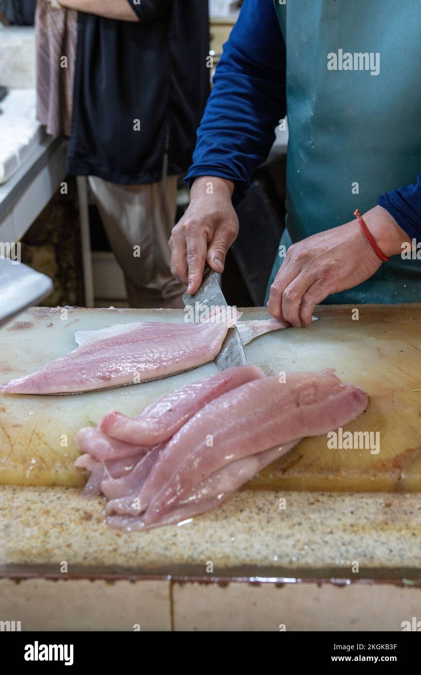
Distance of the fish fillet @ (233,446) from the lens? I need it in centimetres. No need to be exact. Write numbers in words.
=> One hundred eight centimetres.
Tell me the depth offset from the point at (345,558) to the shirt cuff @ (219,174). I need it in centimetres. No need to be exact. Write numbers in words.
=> Forty-four centimetres.
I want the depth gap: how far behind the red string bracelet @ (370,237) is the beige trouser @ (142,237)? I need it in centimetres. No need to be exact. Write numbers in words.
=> Eighty-six centimetres.
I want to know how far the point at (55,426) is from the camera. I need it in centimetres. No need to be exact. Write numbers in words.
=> One hundred fourteen centimetres.
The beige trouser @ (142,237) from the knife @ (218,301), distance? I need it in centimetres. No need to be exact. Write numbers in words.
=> Eighty-one centimetres.
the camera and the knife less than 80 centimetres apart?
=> Nope.
